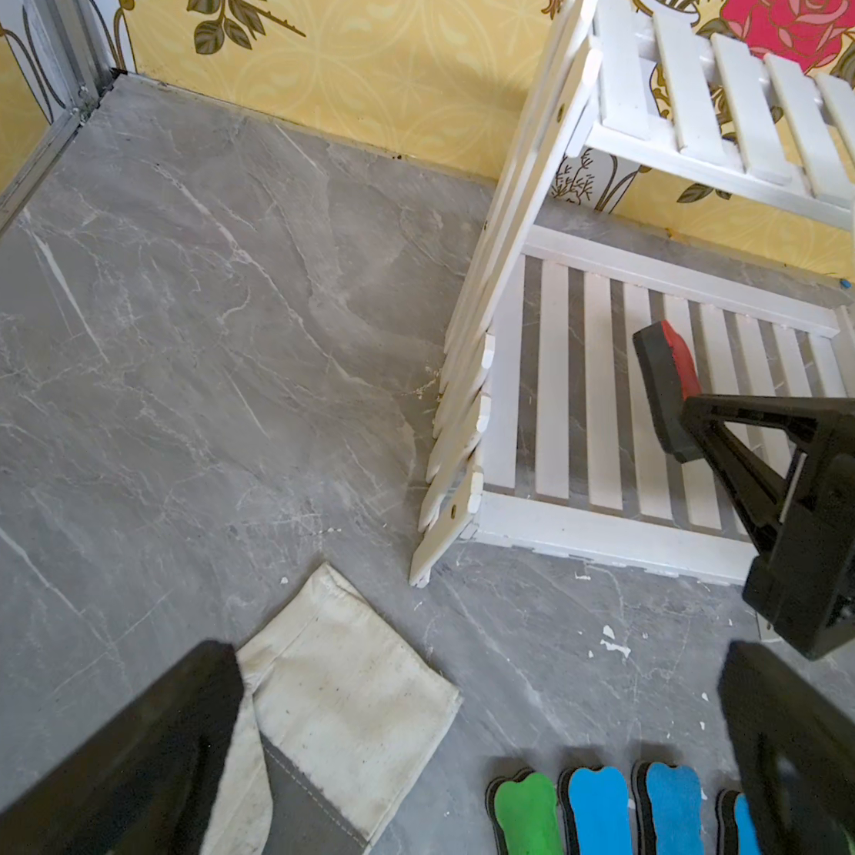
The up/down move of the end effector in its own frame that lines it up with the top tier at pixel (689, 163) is 0.068 metres up.
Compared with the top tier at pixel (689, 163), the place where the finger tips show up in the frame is lower.
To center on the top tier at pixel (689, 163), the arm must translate right.
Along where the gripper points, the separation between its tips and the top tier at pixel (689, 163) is 0.148 metres.
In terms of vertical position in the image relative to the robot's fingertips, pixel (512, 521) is further up.
